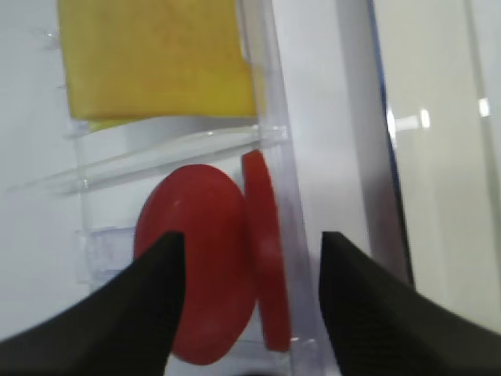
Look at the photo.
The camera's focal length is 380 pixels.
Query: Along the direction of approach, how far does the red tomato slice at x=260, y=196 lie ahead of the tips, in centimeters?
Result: Approx. 2.1 cm.
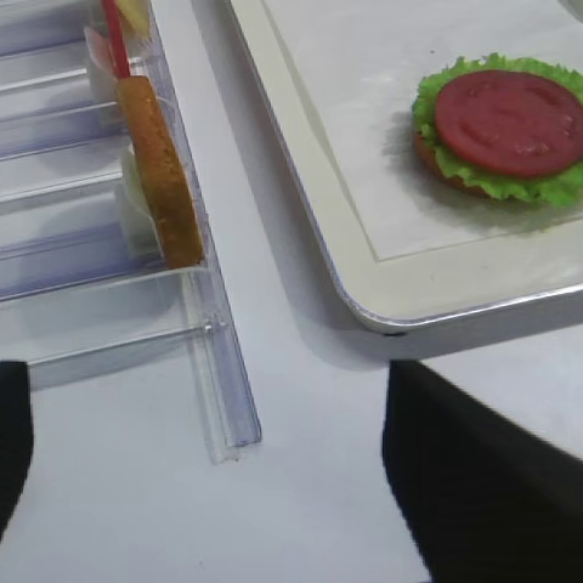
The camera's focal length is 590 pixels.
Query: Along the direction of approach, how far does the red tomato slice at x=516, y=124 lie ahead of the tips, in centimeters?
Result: Approx. 23.5 cm.
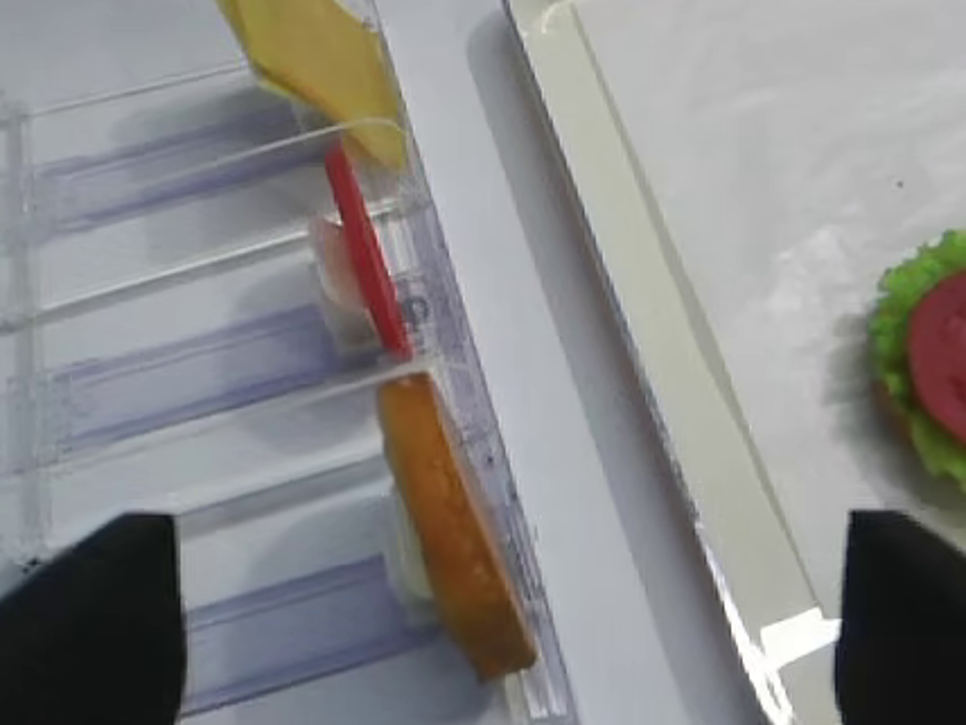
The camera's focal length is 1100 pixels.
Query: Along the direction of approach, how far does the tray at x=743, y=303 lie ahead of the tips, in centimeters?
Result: Approx. 29.7 cm.
